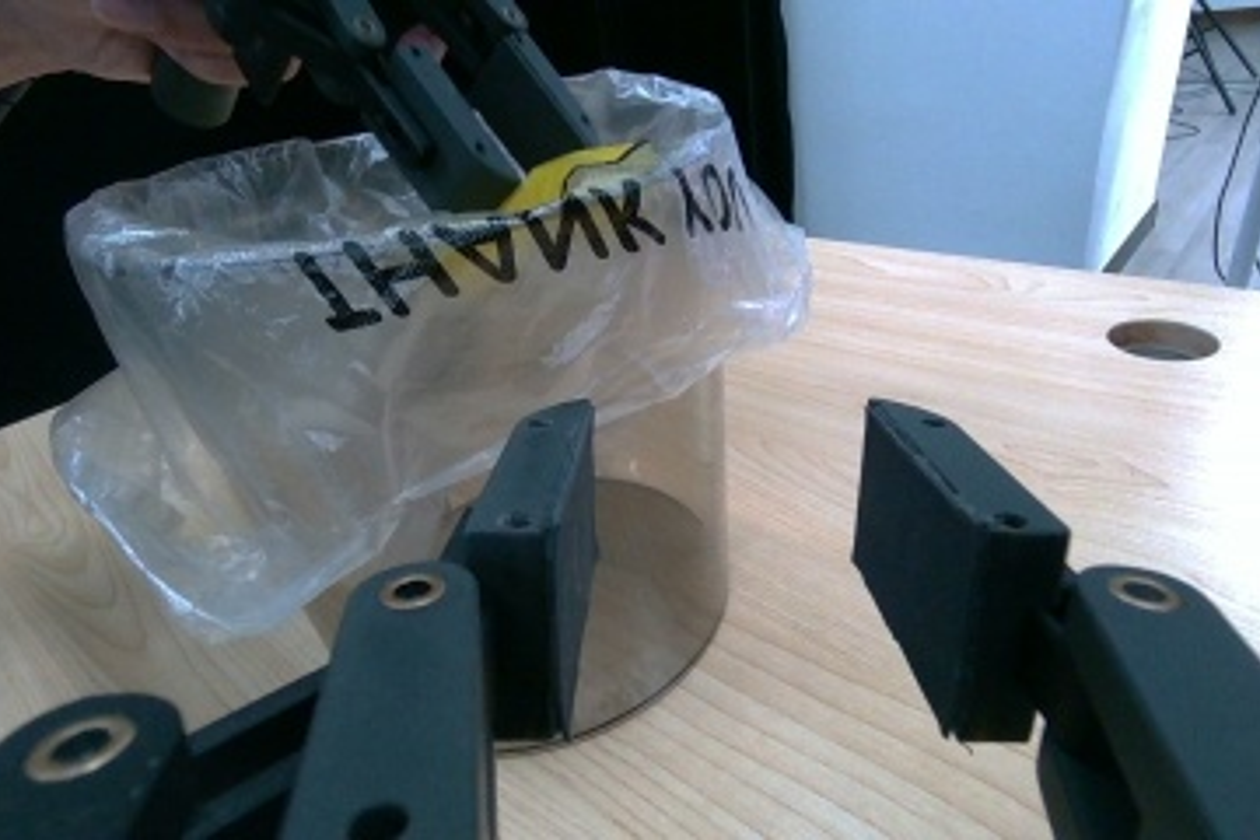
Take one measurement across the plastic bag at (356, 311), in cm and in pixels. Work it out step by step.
Physical size ~ 18.9 cm
Endpoints: (63, 478), (718, 107)
Apparent size = sqrt((718 - 63)**2 + (478 - 107)**2) = 753 px
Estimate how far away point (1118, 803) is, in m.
0.061
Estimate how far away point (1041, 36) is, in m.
1.507
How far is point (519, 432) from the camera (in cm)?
9.6
